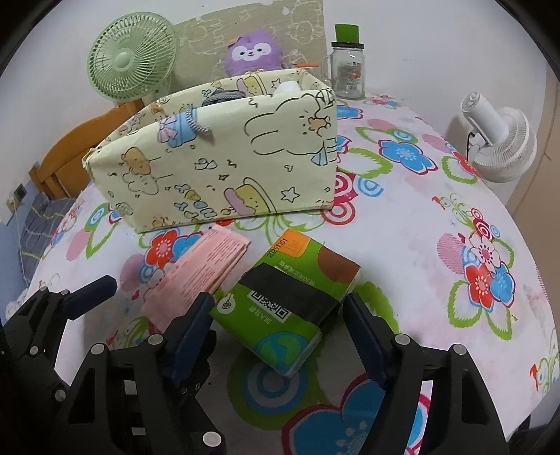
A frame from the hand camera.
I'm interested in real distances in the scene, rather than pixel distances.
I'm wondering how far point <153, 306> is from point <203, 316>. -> approximately 0.062m
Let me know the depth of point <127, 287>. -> approximately 0.151m
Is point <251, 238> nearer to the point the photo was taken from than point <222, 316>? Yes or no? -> no
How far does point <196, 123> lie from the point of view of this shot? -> approximately 0.106m
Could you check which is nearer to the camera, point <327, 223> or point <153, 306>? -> point <153, 306>
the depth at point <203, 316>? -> approximately 0.097m
